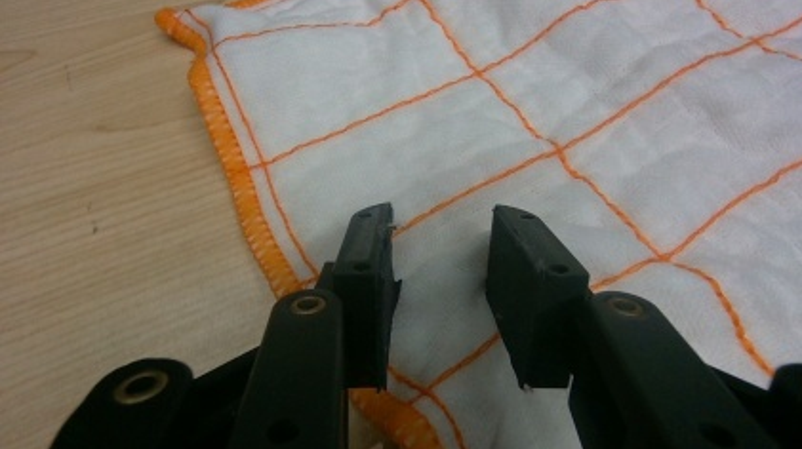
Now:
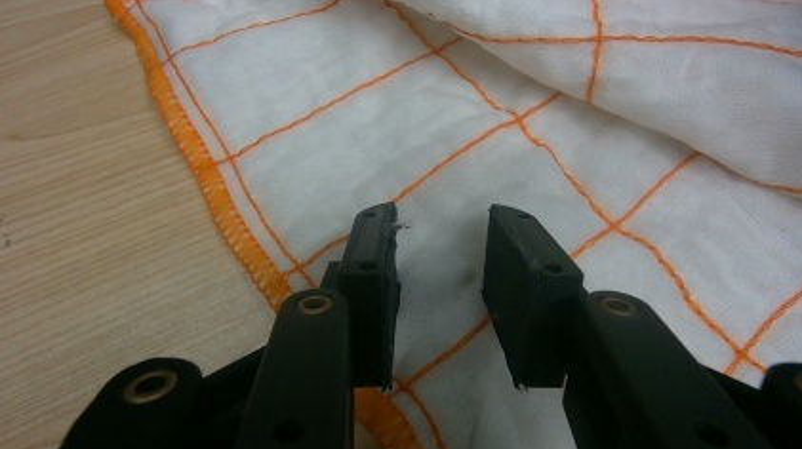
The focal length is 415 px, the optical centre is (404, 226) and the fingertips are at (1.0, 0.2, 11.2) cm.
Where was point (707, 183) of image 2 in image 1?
[764, 223]
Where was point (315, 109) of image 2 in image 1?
[352, 122]
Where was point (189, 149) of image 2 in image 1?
[224, 149]
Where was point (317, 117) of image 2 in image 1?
[353, 130]
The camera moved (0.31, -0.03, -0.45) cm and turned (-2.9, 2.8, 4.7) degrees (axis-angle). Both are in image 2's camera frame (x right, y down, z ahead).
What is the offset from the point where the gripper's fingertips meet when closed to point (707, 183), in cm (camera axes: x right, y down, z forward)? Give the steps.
Match in image 1: (764, 223)
Lens distortion: small
Without the rotation = (764, 223) rotated by (2.9, -2.8, -4.7) degrees = (729, 175)
Disparity in x = 729 - 707 = 22 px
Pixels from centre = 729 - 404 = 325 px
Depth = (focal length · move right - pixels from centre · move ahead) / disparity = (415 · 0.31 - 325 · (-0.45)) / 22 = (128.65 - (-146.25)) / 22 = 274.9 / 22 = 12.5 cm
Right of the camera ≈ 9.3 cm
Down from the camera ≈ -1.3 cm
Offset = (right, down, depth) - fingertips = (9.3, -1.3, 12.5) - (1.0, 0.2, 11.2) = (8.3, -1.5, 1.3) cm
Between the fingers? no
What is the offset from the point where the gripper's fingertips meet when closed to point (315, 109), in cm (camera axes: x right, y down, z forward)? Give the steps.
Match in image 1: (352, 122)
Lens distortion: small
Without the rotation = (352, 122) rotated by (2.9, -2.8, -4.7) degrees = (321, 104)
Disparity in x = 321 - 315 = 6 px, too small to triangulate
Depth by eye ≈ 14.0 cm
Right of the camera = (x - centre x) · depth / focal length = (315 - 404) · 14.0 / 415 = -3.0 cm
Down from the camera = (y - centre y) · depth / focal length = (109 - 226) · 14.0 / 415 = -3.9 cm
Offset = (right, down, depth) - fingertips = (-3.0, -3.9, 14.0) - (1.0, 0.2, 11.2) = (-4.0, -4.1, 2.8) cm
Between the fingers? no
